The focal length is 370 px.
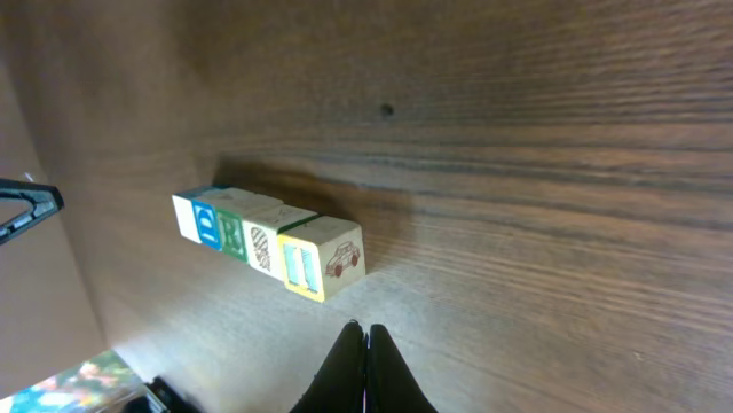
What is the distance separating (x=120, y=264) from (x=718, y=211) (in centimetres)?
62.0

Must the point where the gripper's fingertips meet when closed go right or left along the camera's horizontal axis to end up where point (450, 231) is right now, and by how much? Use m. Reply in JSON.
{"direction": "right", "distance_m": 0.036}

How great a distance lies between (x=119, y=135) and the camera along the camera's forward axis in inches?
15.10

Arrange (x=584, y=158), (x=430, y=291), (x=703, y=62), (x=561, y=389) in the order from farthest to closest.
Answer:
1. (x=430, y=291)
2. (x=561, y=389)
3. (x=584, y=158)
4. (x=703, y=62)

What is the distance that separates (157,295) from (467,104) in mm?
453

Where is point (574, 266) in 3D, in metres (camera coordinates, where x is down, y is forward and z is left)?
(0.021, 0.125, -0.071)

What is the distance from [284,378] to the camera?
289 mm

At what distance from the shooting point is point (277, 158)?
217 mm

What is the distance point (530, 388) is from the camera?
0.487 ft

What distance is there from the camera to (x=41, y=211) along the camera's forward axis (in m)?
0.236

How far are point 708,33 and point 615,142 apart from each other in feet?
0.102

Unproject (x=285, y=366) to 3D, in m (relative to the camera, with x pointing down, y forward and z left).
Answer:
(0.122, 0.282, 0.059)

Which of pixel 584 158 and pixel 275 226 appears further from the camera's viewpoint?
pixel 275 226

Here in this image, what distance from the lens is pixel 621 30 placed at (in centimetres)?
10.0

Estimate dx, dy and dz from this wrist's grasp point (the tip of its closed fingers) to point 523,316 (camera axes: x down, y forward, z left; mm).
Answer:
(8, 47, -62)

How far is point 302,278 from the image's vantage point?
0.583 ft

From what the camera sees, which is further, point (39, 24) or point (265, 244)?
point (39, 24)

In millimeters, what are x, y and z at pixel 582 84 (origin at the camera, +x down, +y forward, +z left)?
(-36, 109, -65)

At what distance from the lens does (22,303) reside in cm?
71.8

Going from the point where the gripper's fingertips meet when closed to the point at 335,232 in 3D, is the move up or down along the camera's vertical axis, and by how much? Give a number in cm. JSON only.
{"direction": "up", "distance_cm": 2.2}

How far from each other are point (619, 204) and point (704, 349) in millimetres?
48

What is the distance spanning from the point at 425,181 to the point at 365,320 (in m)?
0.091

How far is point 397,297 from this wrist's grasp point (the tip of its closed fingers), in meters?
0.091

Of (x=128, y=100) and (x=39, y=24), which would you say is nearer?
(x=128, y=100)

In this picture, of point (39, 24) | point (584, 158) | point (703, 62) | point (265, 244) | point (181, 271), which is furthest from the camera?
point (39, 24)

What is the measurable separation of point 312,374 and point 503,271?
0.571 ft

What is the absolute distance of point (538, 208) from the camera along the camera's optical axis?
0.127 meters
